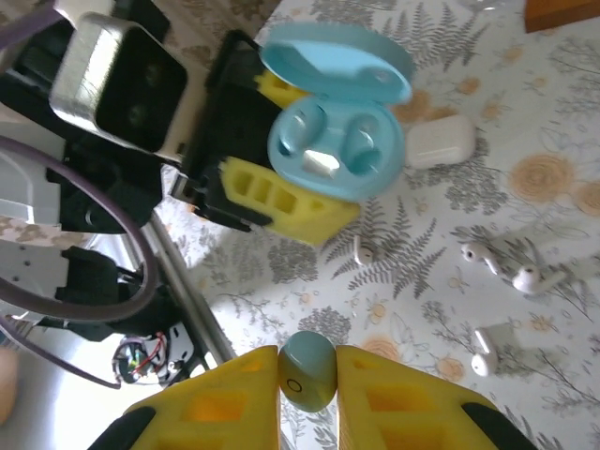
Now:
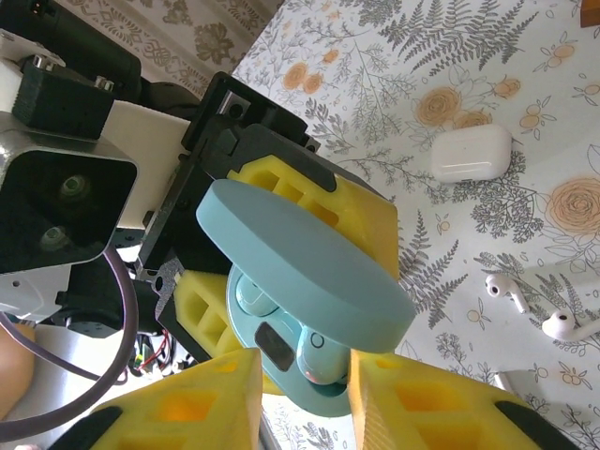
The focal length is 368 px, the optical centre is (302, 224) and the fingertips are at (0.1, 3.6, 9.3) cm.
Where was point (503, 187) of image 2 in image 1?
[471, 169]
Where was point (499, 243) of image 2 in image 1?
[471, 217]
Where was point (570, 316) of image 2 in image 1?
[535, 270]
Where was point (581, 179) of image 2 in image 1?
[536, 156]
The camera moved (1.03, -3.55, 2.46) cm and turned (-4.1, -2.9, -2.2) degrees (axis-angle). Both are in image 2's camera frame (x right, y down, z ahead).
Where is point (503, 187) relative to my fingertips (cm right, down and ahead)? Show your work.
Match in image 1: (471, 169)
Lens distortion: small
Without the rotation = (471, 169) rotated by (4.1, 2.9, 2.2) degrees = (499, 147)
Disparity in y = 147 - 187 = -40 px
Pixels from centre = 147 - 224 = -77 px
Depth = (focal length * move down - pixels from centre * move ahead) / disparity = (368 * (-3.55) - (-77) * 2.46) / (-40) = (-1306.4 - (-189.42)) / (-40) = -1116.98 / (-40) = 27.9 cm
Right of the camera: about 15.4 cm
Down from the camera: about -2.8 cm
From the fingertips = (right, down, depth) - fingertips = (15.4, -2.8, 27.9) - (0.1, 3.6, 9.3) = (15.3, -6.4, 18.6) cm
Between the fingers? no
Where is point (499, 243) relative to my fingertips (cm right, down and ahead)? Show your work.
Match in image 1: (471, 217)
Lens distortion: small
Without the rotation = (471, 217) rotated by (4.1, 2.9, 2.2) degrees = (495, 197)
Disparity in y = 197 - 243 = -46 px
Pixels from centre = 197 - 224 = -27 px
Depth = (focal length * move down - pixels from centre * move ahead) / disparity = (368 * (-3.55) - (-27) * 2.46) / (-46) = (-1306.4 - (-66.42)) / (-46) = -1239.98 / (-46) = 27.0 cm
Right of the camera = (x - centre x) * depth / focal length = (499 - 302) * 27.0 / 368 = 14.5 cm
Down from the camera = (y - centre y) * depth / focal length = (243 - 224) * 27.0 / 368 = 1.4 cm
From the fingertips = (right, down, depth) - fingertips = (14.5, 1.4, 27.0) - (0.1, 3.6, 9.3) = (14.4, -2.2, 17.7) cm
Between the fingers? no
